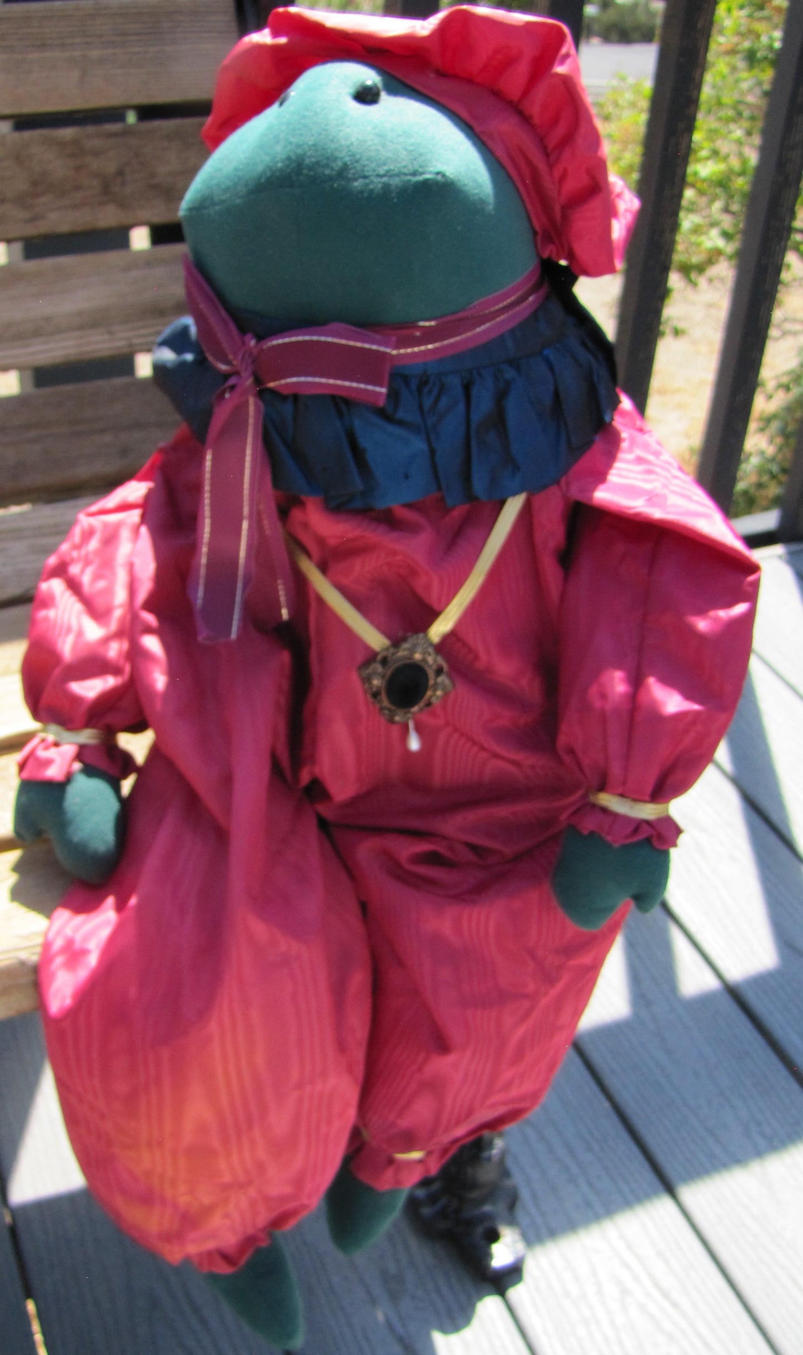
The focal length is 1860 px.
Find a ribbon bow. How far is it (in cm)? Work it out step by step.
Location: (244, 420)
Edge pixels: (190, 594), (537, 266)
Apparent size = √((537 − 190)² + (594 − 266)²) = 477 px
True size ≈ 21.0 cm
Depth = focal length × true size / apparent size = 1860 × 21.0 / 477 = 81.9 cm
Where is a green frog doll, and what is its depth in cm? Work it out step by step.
Location: (367, 652)
Edge pixels: (263, 1335), (462, 7)
Apparent size = √((462 − 263)² + (1335 − 7)²) = 1343 px
True size ≈ 60.6 cm
Depth = focal length × true size / apparent size = 1860 × 60.6 / 1343 = 83.9 cm
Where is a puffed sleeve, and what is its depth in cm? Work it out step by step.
Location: (649, 652)
Edge pixels: (624, 842), (665, 454)
Apparent size = √((665 − 624)² + (842 − 454)²) = 390 px
True size ≈ 17.7 cm
Depth = focal length × true size / apparent size = 1860 × 17.7 / 390 = 84.4 cm
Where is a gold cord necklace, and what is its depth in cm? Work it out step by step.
Location: (417, 653)
Edge pixels: (369, 697), (523, 493)
Apparent size = √((523 − 369)² + (697 − 493)²) = 256 px
True size ≈ 11.7 cm
Depth = focal length × true size / apparent size = 1860 × 11.7 / 256 = 85.0 cm
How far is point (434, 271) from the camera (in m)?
0.798
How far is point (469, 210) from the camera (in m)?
0.798
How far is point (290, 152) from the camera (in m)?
0.788
